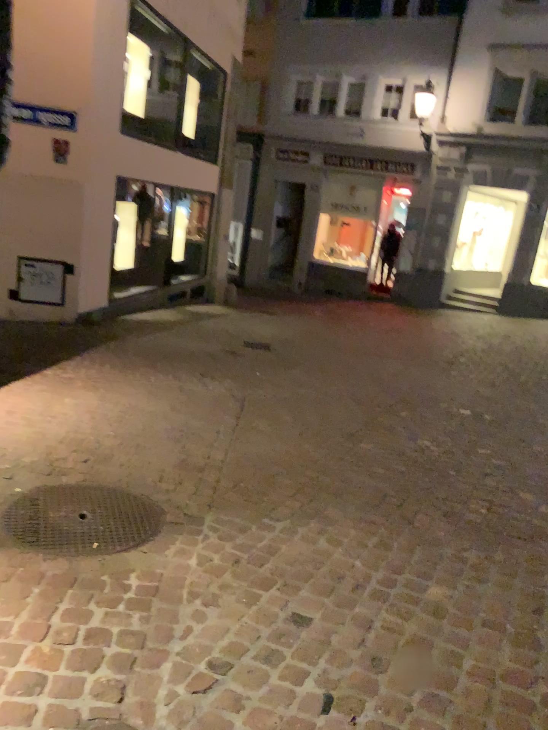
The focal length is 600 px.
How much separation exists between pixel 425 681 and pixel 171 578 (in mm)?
979

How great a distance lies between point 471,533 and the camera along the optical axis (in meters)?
2.78

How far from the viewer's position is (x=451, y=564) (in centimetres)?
249

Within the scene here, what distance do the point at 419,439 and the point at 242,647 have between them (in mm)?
2502

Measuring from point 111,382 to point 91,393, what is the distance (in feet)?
1.33

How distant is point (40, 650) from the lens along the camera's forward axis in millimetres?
1831

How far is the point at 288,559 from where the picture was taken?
2.49m

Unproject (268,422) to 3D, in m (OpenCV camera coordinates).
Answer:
(-0.03, 0.47, 4.40)

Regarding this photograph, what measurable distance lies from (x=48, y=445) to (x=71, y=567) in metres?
1.32

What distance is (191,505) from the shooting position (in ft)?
9.79

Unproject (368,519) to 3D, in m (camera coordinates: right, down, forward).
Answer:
(0.46, 0.78, 2.90)

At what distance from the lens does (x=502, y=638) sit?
2020 mm

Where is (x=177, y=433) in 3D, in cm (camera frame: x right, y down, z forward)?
(-63, 50, 396)

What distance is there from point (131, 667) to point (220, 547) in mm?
789

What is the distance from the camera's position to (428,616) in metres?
2.12

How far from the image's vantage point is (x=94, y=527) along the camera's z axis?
8.63ft

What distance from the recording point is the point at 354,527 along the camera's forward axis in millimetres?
2803

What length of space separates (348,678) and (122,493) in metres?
1.57
